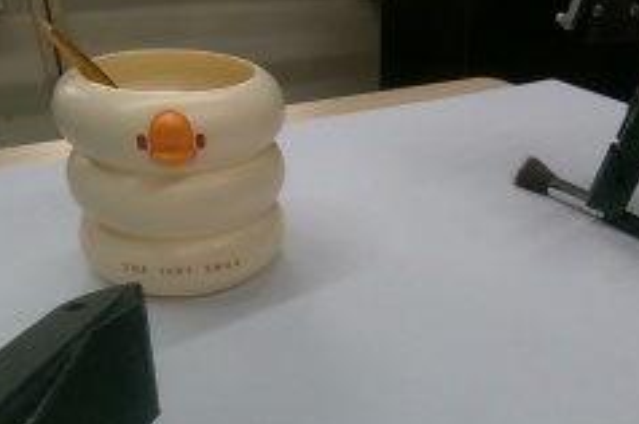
Q: open gripper how much for the cup?
Options: 0.04 m | 0.10 m
A: 0.10 m
Q: Find the real distance, not the image one, between the brush at (549, 186) and the cup at (167, 173).
Options: 0.27 m | 0.54 m
A: 0.27 m
Q: Which has the larger depth value, the cup or the brush?
Options: the cup | the brush
A: the brush
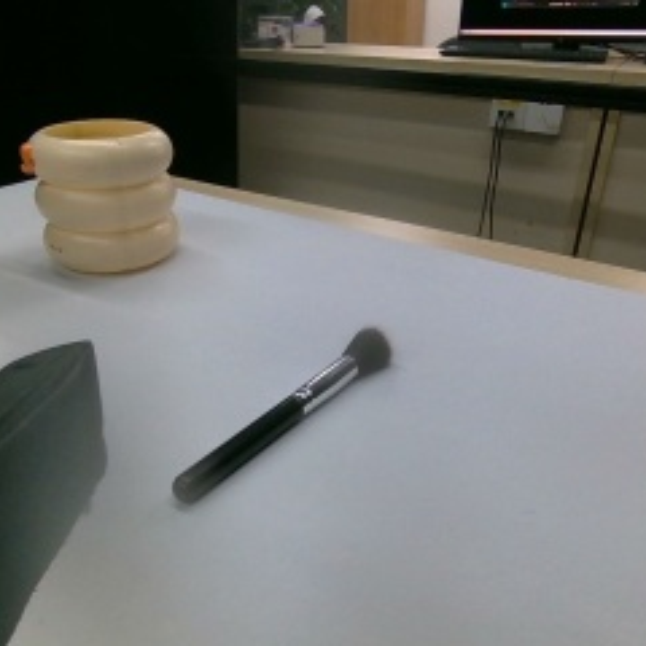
Q: open gripper how much for the ringed cream holder?
Options: 0.02 m | 0.01 m | 0.10 m | 0.05 m
A: 0.10 m
Q: Find the real distance, not the image one, between the ringed cream holder at (100, 197) and the makeup brush at (283, 410).
Options: 0.07 m | 0.13 m | 0.23 m
A: 0.23 m
Q: Which has the larger depth value, the makeup brush or the ringed cream holder?
Options: the makeup brush | the ringed cream holder
A: the ringed cream holder
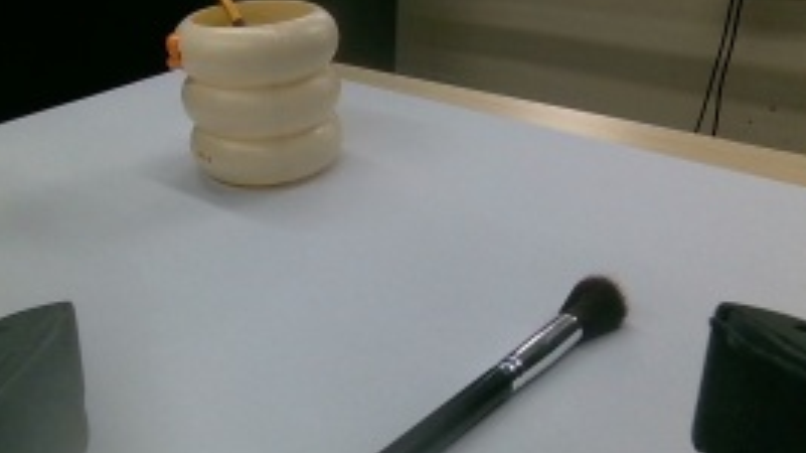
Q: open gripper how much for the cream ringed holder?
Options: 0.03 m | 0.10 m | 0.02 m | 0.06 m
A: 0.10 m
Q: Find the real distance, not the image one, between the cream ringed holder at (267, 92) and the black makeup brush at (487, 388).
Options: 0.23 m | 0.12 m
A: 0.23 m
Q: Which has the larger depth value, the black makeup brush or the cream ringed holder?
Options: the cream ringed holder | the black makeup brush
A: the cream ringed holder
